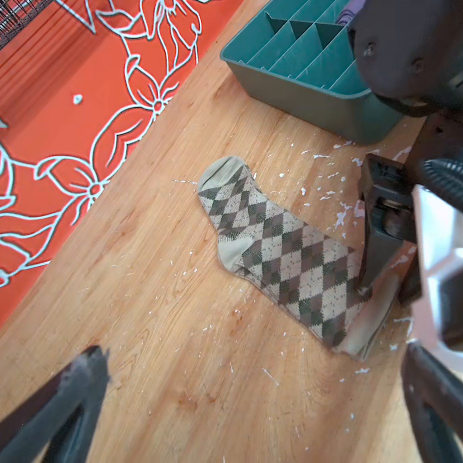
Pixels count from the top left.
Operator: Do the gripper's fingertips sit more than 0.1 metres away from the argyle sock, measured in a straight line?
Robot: Yep
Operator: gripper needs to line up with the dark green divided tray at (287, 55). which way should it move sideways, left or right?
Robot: Right
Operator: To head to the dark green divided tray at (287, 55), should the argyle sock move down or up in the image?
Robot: Up
